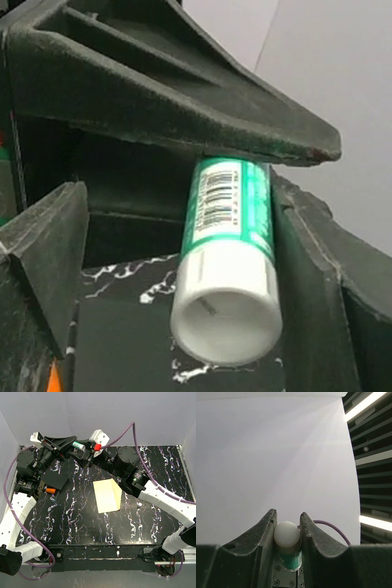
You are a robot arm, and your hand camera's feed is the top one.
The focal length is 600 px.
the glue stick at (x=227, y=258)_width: 0.7 inches
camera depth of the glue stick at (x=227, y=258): 4.3 inches
